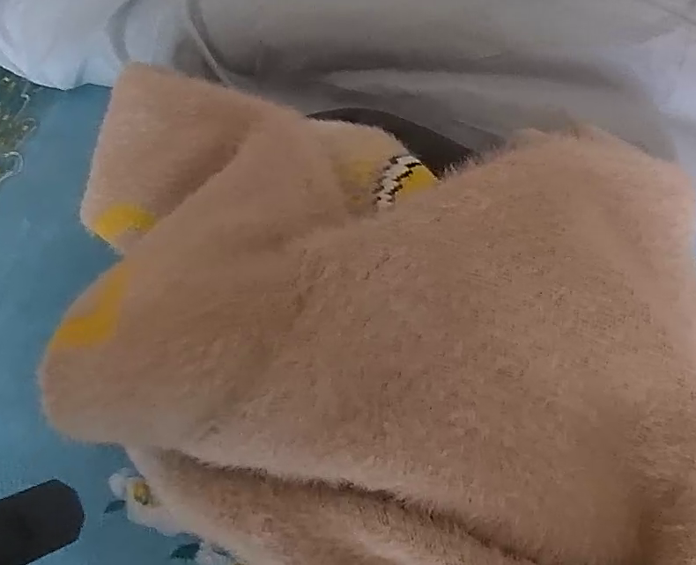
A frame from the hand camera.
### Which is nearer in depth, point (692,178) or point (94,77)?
point (692,178)

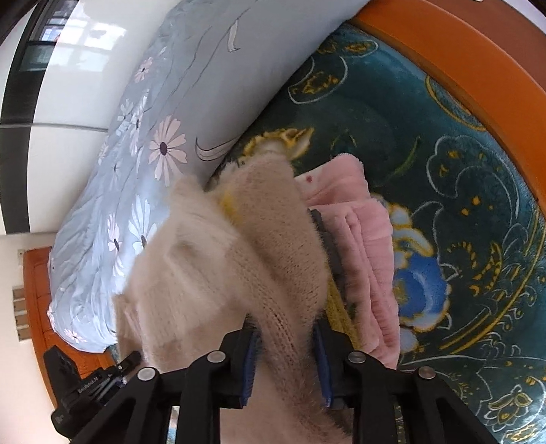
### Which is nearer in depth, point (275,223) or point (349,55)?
point (275,223)

